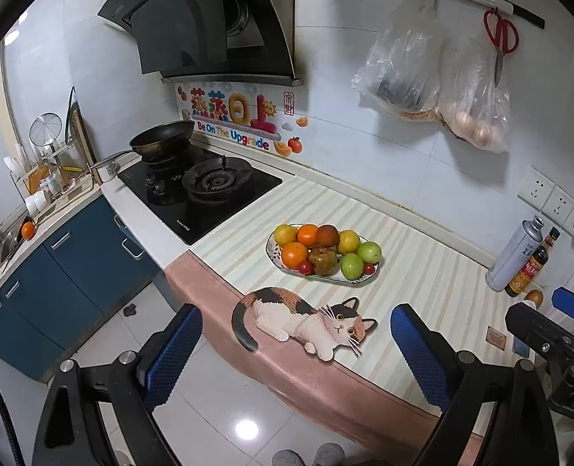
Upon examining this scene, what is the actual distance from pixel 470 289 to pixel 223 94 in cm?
112.0

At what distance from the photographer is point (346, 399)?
36.6cm

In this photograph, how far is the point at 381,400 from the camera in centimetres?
35.6

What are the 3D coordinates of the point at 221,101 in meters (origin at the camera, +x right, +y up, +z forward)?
(-0.284, 0.564, 0.918)

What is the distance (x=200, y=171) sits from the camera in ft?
2.800

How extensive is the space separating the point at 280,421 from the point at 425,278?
928 mm

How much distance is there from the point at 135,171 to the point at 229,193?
0.576 m

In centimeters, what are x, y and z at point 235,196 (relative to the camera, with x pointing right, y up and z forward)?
(-17.2, 12.2, 79.4)

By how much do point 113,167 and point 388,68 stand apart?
1.201 metres

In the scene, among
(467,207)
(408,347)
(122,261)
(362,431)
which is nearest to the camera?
(408,347)

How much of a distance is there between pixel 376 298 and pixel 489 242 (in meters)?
0.405

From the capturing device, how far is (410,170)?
611mm

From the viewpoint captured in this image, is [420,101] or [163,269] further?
[163,269]

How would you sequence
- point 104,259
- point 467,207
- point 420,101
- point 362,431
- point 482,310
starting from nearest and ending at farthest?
point 362,431
point 420,101
point 482,310
point 467,207
point 104,259

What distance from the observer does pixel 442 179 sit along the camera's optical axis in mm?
555

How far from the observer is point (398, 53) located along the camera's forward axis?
1.166 feet

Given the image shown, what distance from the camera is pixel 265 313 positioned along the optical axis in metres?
0.503

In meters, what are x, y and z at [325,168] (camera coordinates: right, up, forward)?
(0.129, 0.221, 0.807)

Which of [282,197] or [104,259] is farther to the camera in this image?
[104,259]

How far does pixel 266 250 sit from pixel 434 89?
21.60 inches

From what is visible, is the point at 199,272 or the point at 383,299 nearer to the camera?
the point at 383,299

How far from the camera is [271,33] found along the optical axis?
47.5cm

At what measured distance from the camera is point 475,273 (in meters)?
0.555
